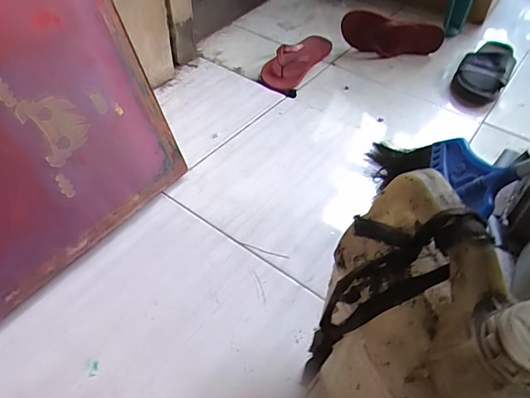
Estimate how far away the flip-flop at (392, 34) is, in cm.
104.7
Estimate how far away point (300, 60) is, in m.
1.007
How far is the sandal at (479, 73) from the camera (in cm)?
99.7
